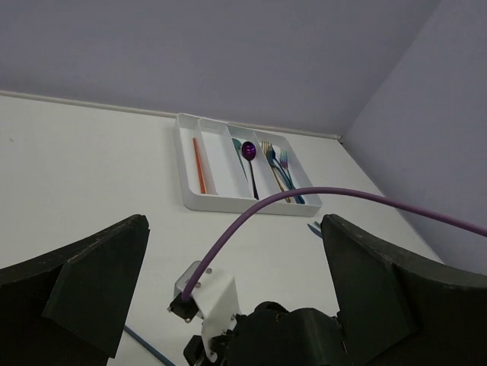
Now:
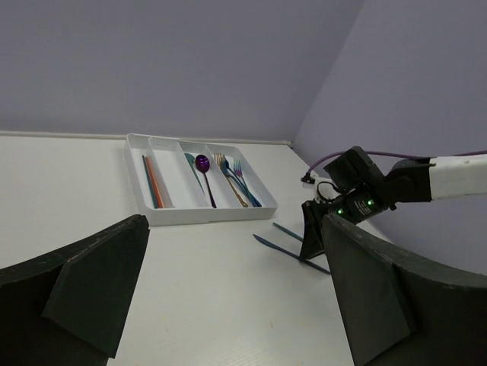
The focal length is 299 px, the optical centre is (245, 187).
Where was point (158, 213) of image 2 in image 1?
[201, 199]
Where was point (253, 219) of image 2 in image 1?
[295, 216]
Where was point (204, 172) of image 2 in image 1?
[249, 160]
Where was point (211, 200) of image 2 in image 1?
[254, 191]
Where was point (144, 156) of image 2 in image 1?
[192, 138]
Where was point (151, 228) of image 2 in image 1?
[192, 213]
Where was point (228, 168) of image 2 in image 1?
[274, 158]
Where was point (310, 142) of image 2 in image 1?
[362, 139]
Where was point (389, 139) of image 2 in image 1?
[455, 146]
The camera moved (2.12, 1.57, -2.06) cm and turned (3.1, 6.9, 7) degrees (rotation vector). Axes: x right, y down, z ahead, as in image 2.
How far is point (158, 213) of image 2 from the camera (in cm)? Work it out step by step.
In image 1: (201, 199)
Lens distortion: small
With the camera's turn undone = (201, 199) rotated by (-3.1, -6.9, -7) degrees = (166, 223)
Shift in y = 223 − 213 = 10 px
Pixels from centre = 223 − 187 = 36 px
Depth = (focal length × move down − pixels from centre × move ahead) / shift = (299 × 1.57 − 36 × (-2.06)) / 10 = (469.43 − (-74.16)) / 10 = 543.59 / 10 = 54.4 cm
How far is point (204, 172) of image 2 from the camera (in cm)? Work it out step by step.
In image 1: (249, 160)
Lens distortion: small
With the camera's turn undone = (249, 160) rotated by (-3.1, -6.9, -7) degrees = (211, 178)
Shift in x = 211 − 204 = 7 px, too small to triangulate
Depth ≈ 76.4 cm
